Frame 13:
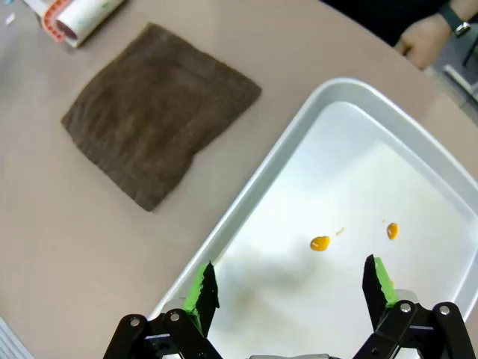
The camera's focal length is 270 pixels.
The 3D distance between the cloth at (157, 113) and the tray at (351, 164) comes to 7.8 inches.
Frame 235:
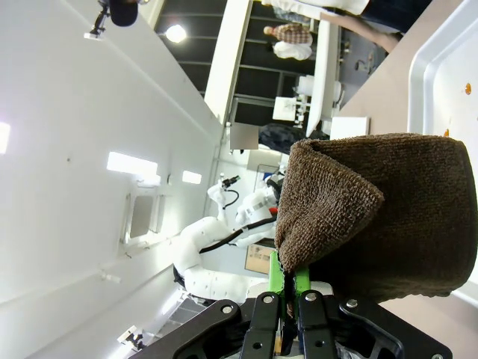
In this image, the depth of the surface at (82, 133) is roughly 76.9 inches.
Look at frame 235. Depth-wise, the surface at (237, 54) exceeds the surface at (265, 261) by 109.5 inches.
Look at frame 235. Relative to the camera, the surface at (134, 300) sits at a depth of 126.7 inches.
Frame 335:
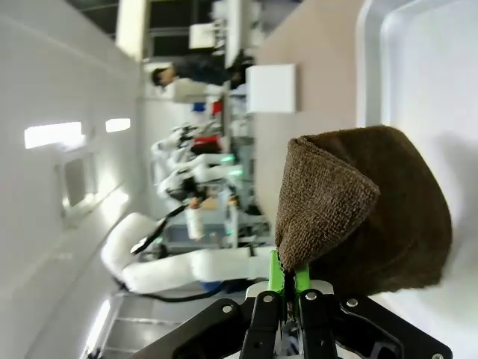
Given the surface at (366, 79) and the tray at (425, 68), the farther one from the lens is the surface at (366, 79).
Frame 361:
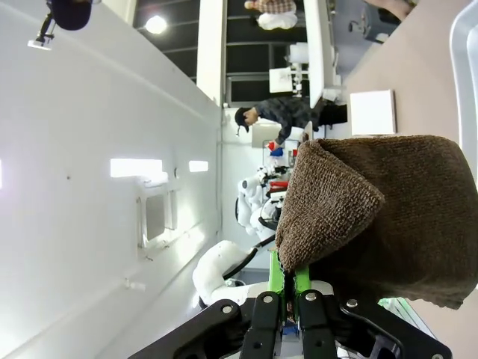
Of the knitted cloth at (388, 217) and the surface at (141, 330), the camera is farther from the surface at (141, 330).
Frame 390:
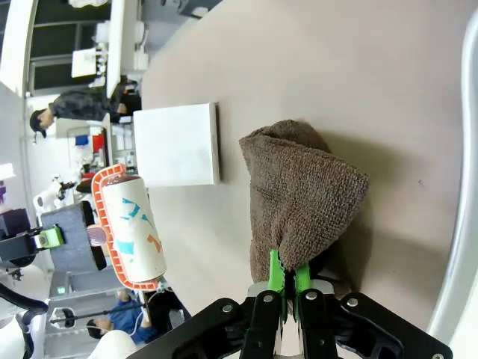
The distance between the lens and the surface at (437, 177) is 4.9 inches.
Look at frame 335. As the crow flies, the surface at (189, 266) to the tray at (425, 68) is 32.6 inches.
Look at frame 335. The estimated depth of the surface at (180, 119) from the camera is 233.6 inches.
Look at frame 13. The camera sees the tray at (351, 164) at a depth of 10.0 inches.
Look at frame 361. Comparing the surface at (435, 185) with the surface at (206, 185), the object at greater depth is the surface at (206, 185).
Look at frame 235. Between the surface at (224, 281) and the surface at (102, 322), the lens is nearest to the surface at (224, 281).
